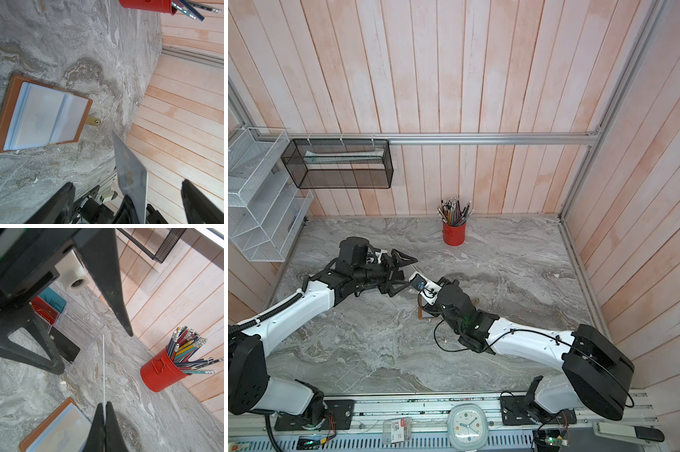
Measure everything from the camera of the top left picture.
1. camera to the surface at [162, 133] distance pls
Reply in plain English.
Maybe 28 inches.
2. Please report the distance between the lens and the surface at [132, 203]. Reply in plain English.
Estimated at 5 inches.
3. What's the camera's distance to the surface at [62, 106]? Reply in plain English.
About 10 inches from the camera.
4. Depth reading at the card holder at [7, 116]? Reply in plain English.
Depth: 7 inches.
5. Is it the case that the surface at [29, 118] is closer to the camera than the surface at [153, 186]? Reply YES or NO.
YES
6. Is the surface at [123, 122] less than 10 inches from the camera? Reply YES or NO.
NO
